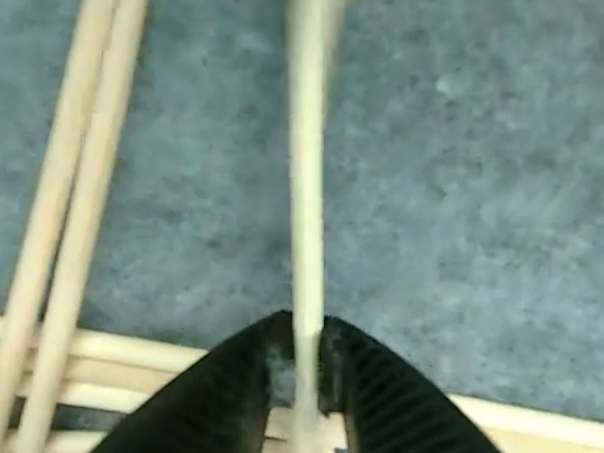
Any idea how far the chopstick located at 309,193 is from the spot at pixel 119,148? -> Around 3.7 cm.
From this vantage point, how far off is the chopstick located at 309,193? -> Around 11.2 cm.
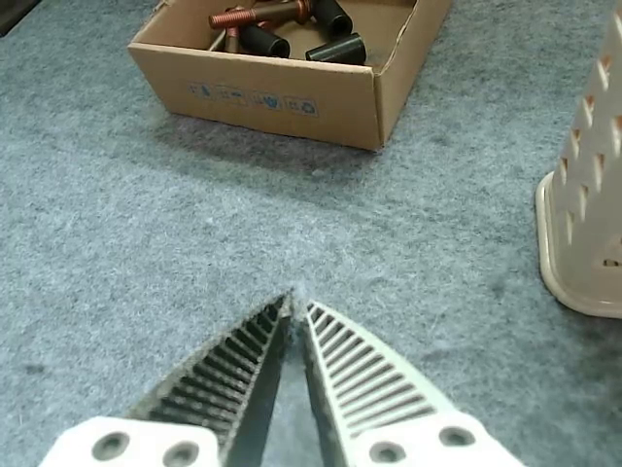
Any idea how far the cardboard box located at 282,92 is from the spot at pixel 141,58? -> Around 9.1 cm.
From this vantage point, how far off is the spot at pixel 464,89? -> Around 25.0 cm.
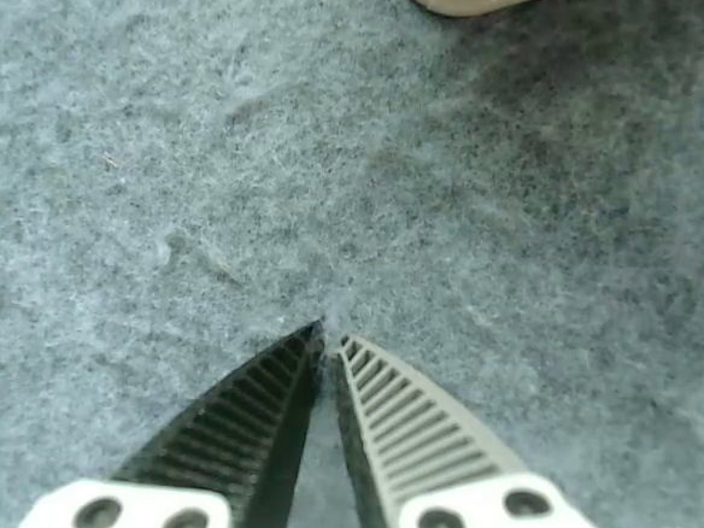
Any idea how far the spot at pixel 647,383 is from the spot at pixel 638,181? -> Around 4.7 cm.
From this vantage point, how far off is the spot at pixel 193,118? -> Around 14.2 cm.
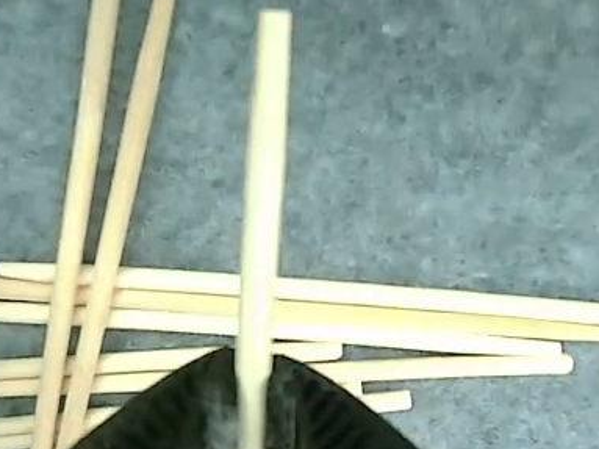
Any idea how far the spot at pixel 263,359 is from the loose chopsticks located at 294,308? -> Around 6.4 cm.
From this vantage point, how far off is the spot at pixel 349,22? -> Around 15.5 cm.
